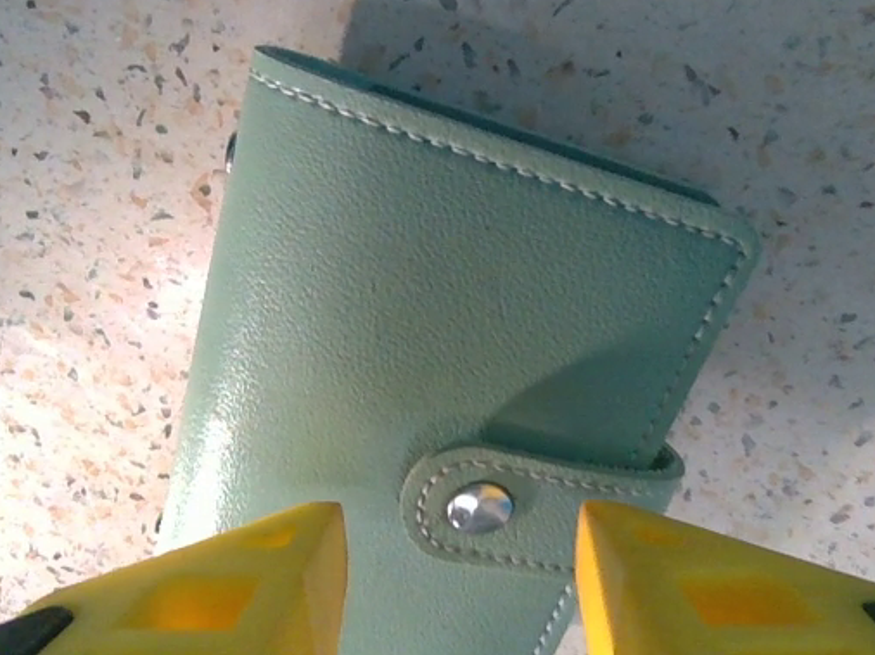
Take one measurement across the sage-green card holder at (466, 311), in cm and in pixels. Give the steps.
Actual size ≈ 7.7 cm
Edges: (199, 329), (672, 491)
Apparent size = √((672 − 199)² + (491 − 329)²) = 500 px
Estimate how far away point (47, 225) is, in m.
0.12
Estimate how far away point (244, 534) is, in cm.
7.9
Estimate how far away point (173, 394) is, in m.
0.13
